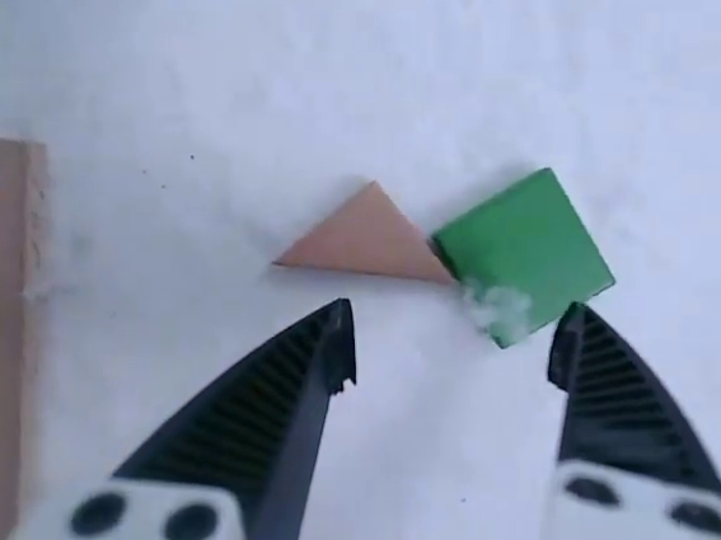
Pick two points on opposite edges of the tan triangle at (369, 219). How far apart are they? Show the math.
True span ≈ 2.4 cm
Edges: (364, 273), (374, 182)
Span in the image = √((374 - 364)² + (273 - 182)²) = 92 px
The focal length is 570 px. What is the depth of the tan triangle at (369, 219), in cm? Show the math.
Distance from the camera = focal length · true span / span in the image = 570 · 2.4 / 92 = 14.9 cm
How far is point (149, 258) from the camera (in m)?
0.154
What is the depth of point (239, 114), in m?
0.153
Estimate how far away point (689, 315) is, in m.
0.163
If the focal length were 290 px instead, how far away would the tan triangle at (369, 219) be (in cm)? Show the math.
Distance from the camera = focal length · true span / span in the image = 290 · 2.4 / 92 = 7.6 cm
